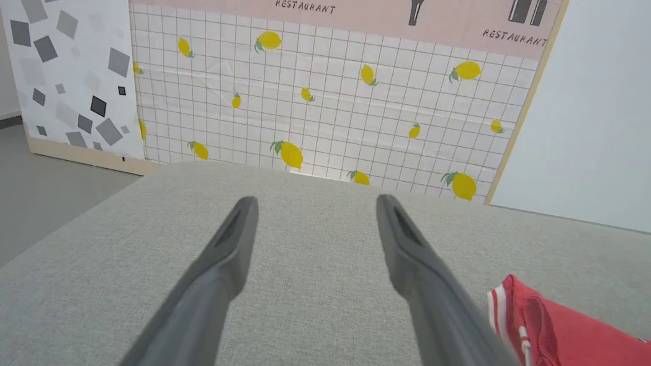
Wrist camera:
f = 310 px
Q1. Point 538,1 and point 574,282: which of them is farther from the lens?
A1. point 538,1

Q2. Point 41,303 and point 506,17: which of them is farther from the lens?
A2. point 506,17

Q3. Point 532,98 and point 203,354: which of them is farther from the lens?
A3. point 532,98

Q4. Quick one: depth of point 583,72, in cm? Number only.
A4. 100.1

